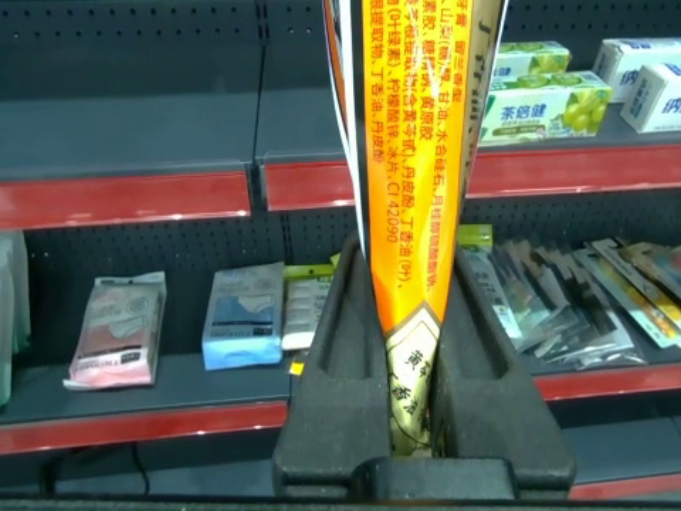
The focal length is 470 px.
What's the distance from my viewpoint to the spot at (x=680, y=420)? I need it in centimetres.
105.4 cm
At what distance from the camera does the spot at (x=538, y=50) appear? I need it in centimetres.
46.9 cm
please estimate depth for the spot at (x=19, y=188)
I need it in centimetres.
40.3 cm
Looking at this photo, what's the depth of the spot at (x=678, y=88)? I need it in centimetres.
41.9 cm
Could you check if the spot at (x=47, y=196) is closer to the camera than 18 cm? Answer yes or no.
No
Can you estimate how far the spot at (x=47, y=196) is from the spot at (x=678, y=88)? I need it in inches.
22.3 in
